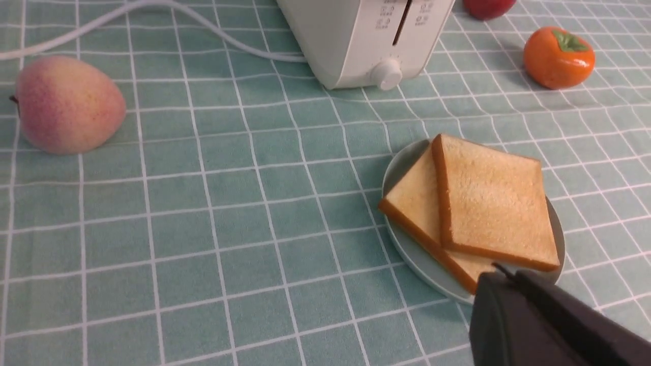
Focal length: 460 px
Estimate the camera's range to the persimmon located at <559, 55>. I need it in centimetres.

Roughly 56.8 centimetres from the viewpoint.

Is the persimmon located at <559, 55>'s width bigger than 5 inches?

no

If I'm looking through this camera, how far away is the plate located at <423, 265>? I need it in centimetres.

It's about 38.3 centimetres away.

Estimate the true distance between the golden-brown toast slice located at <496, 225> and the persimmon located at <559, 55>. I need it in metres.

approx 0.304 metres

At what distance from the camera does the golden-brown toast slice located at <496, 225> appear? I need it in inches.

That's 15.1 inches.

